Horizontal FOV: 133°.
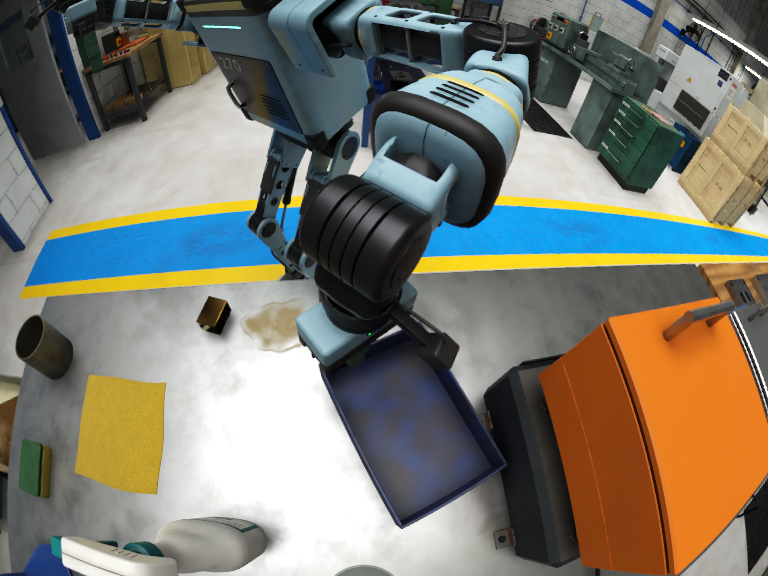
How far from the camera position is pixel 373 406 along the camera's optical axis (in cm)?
44.7

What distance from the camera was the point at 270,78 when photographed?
585 mm

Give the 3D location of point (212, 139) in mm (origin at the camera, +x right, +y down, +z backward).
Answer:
(-1410, -1221, -2283)

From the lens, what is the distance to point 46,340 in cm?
34.7

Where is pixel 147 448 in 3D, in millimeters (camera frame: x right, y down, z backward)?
(-351, 238, -363)

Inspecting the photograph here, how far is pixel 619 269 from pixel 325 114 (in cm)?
80.8

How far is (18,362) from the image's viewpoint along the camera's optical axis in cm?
105.3

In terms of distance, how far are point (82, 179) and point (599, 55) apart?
543.4 cm

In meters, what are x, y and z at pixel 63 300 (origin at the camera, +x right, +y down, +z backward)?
(-0.686, 0.027, -0.472)

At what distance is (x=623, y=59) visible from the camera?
2136 mm

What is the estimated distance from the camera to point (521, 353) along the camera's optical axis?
1.703ft

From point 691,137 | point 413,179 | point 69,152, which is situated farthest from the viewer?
point 691,137

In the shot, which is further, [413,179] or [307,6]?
[307,6]

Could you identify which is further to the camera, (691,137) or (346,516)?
(691,137)

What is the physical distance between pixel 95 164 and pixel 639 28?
9.072 meters

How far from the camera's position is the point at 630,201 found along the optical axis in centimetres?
242.3

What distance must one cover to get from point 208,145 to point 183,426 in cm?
253.3

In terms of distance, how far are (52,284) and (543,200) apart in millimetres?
3468

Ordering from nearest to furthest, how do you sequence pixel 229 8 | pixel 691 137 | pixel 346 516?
1. pixel 346 516
2. pixel 229 8
3. pixel 691 137

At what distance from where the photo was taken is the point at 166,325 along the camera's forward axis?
482 mm

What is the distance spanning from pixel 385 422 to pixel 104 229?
2334 millimetres

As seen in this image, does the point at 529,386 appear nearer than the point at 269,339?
Yes

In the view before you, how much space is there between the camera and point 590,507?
224 millimetres
